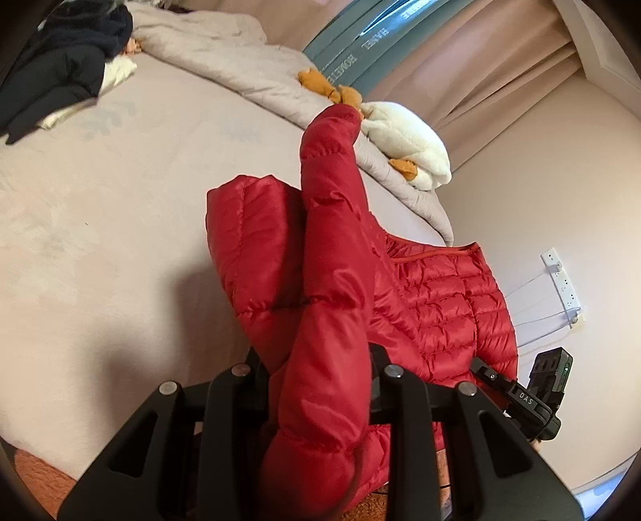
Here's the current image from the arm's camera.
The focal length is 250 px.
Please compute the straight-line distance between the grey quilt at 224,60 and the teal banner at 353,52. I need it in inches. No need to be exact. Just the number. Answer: 34
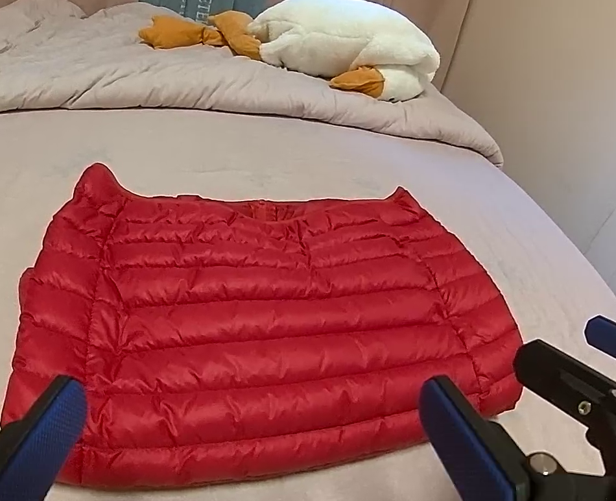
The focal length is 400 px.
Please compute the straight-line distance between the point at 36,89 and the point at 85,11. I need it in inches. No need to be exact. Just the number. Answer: 31
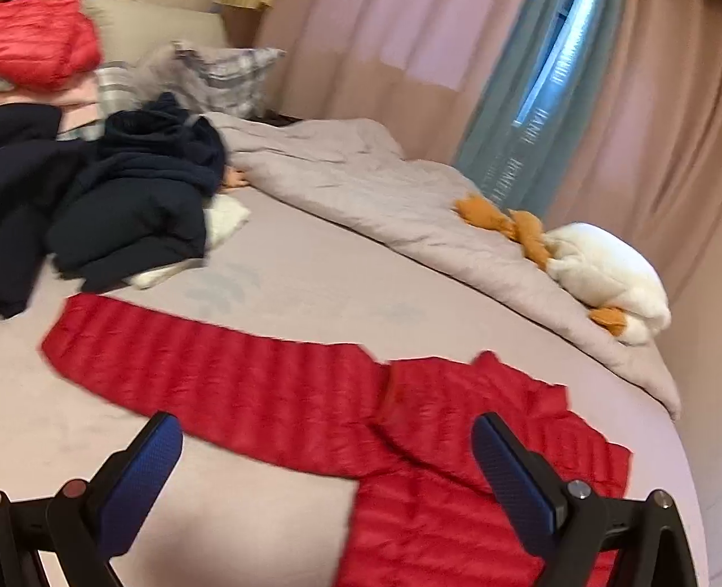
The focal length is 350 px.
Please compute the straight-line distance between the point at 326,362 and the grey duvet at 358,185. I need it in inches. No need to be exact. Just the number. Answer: 23
